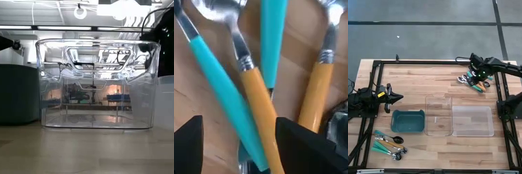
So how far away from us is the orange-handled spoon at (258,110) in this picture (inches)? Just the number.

5.8

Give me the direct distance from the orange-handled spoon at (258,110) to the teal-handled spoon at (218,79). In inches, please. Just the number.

1.3

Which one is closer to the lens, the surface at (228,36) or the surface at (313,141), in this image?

surface at (313,141)

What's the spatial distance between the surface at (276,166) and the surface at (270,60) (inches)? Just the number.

2.8

